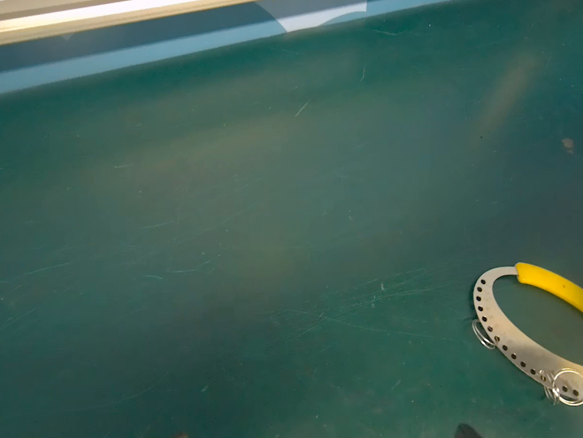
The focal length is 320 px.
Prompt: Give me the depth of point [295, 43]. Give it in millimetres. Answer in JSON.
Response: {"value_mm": 426}

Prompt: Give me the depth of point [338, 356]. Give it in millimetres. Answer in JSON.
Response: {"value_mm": 226}

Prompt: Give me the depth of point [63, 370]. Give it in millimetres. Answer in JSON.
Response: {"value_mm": 222}

